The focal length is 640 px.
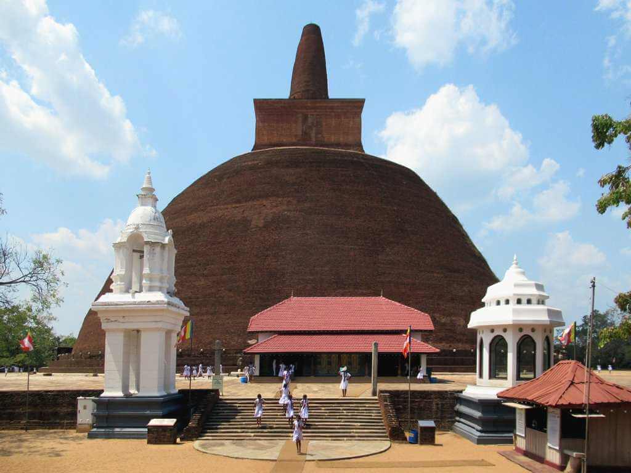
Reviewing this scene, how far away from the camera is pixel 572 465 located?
13.6 metres

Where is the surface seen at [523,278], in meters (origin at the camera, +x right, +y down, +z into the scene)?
(6.26, 1.25, 19.39)

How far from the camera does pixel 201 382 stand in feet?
101

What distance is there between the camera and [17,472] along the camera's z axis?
46.3 feet

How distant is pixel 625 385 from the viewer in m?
28.1

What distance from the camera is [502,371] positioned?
18.8 meters

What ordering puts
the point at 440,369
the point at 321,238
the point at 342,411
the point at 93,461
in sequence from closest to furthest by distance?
the point at 93,461 → the point at 342,411 → the point at 440,369 → the point at 321,238

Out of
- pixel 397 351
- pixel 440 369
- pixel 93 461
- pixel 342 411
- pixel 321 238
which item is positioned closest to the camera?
pixel 93 461

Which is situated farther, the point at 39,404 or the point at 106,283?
the point at 106,283

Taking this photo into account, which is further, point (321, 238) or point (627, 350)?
point (627, 350)

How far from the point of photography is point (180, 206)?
5053cm

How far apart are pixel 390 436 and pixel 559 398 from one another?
18.1 ft

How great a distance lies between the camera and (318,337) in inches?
1235

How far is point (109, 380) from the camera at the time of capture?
62.3 feet

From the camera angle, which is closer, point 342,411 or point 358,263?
point 342,411

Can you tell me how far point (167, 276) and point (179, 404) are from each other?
13.2ft

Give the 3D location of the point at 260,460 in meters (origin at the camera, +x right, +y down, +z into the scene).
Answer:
(-1.29, 5.31, 15.28)

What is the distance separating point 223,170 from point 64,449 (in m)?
36.1

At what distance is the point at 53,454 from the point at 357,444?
7770 millimetres

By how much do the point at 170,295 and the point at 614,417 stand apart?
13.3 m

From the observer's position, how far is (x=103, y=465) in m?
14.6

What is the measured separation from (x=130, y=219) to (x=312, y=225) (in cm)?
2444

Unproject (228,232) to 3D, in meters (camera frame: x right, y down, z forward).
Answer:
(-6.17, -0.28, 45.59)
